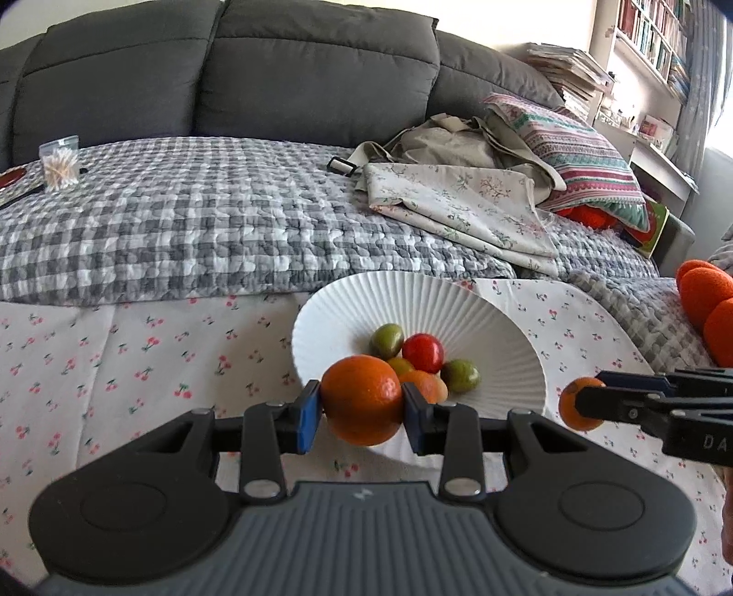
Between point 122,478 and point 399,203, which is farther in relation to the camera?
point 399,203

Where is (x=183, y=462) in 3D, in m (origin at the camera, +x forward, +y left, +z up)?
(0.065, 0.041, -0.036)

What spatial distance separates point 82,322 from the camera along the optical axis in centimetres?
25.5

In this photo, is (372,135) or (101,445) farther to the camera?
(372,135)

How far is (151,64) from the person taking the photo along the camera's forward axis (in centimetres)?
53.7

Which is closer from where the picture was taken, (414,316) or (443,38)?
(414,316)

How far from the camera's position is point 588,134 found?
0.600 m

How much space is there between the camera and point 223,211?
0.344m

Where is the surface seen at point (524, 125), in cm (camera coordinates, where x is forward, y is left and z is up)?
(60.1, -35.2, 39.5)

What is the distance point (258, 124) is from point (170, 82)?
259 millimetres

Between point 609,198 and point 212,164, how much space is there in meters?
0.752

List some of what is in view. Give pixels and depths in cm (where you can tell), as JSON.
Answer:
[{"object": "grey sofa", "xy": [320, 68], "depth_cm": 65.4}, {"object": "cotton-swab box", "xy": [58, 162]}, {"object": "striped pillow", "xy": [582, 155], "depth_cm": 55.8}, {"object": "checked quilt", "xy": [183, 220], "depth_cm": 32.0}]

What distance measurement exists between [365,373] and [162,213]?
12.29 inches

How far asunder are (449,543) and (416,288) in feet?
1.008

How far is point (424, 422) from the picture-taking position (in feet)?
0.340

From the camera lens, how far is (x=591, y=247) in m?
0.547

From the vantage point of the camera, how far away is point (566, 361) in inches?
13.34

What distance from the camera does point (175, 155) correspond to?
51.5cm
